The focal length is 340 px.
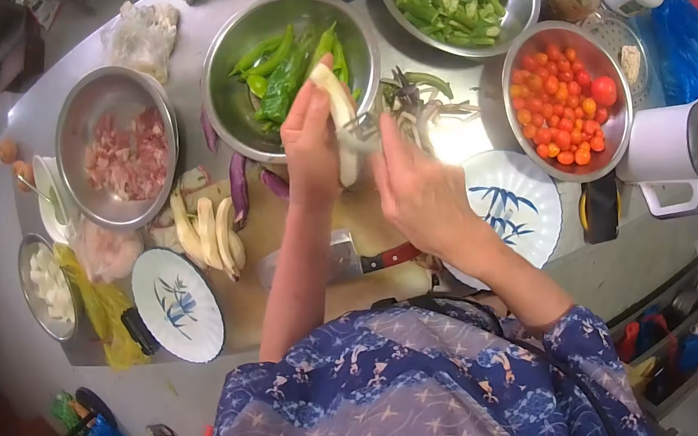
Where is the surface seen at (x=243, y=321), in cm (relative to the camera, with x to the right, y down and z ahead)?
(-21.1, 20.6, 62.2)

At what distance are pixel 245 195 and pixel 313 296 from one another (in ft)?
0.738

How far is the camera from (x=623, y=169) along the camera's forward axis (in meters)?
0.494

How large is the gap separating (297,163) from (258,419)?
0.810 ft

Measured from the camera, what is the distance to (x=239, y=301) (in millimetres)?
606

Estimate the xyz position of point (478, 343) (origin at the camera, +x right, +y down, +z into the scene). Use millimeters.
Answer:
(121, 124, 291)

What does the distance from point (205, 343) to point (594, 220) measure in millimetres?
786

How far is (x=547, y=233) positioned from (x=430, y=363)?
15.23 inches

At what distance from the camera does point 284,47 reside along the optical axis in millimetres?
519

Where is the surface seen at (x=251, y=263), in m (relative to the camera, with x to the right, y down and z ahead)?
(-0.176, 0.084, 0.589)

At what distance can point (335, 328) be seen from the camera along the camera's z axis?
35.7 centimetres

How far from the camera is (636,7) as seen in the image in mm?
398

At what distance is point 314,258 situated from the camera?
38.2cm

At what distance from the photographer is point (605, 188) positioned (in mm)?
538

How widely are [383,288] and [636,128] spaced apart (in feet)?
1.793

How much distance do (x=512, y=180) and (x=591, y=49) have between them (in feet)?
1.149

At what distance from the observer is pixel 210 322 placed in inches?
22.19

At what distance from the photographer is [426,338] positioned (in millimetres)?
299
